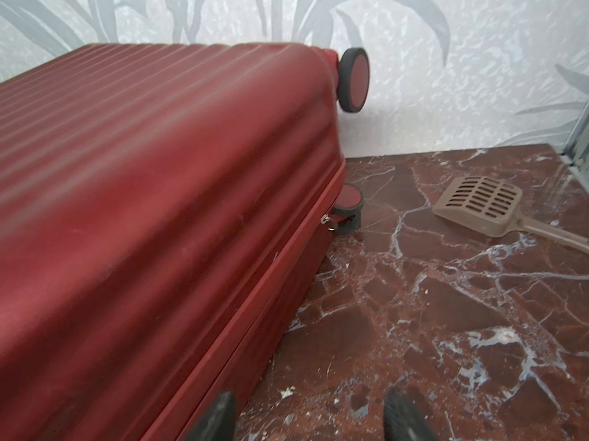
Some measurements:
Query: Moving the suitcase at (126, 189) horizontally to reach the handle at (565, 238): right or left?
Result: right
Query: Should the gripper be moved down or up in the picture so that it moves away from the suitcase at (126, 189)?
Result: down
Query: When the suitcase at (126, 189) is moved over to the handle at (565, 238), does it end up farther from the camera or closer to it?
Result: farther
